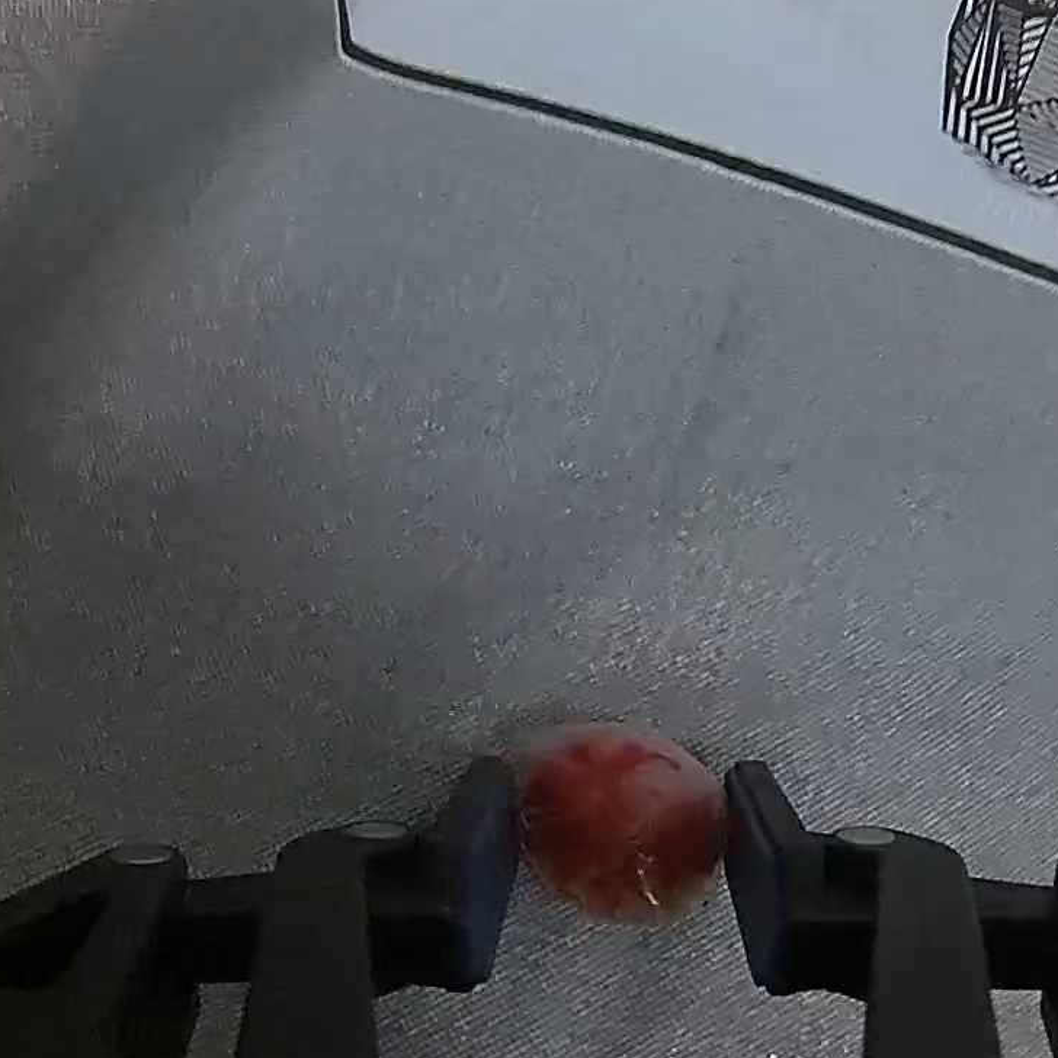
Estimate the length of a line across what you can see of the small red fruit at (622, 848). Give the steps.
Physical size ≈ 2.8 cm
Edge pixels: (622, 725), (622, 922)
Apparent size = 922 - 725 = 197 px
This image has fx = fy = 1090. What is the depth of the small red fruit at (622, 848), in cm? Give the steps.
Distance from the camera = focal length * physical size / apparent size = 1090 * 2.8 / 197 = 15.5 cm
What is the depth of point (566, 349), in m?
0.222
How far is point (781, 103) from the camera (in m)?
0.262
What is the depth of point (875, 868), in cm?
10.4
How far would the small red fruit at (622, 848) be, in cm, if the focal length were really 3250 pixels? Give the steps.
Distance from the camera = focal length * physical size / apparent size = 3250 * 2.8 / 197 = 46.2 cm
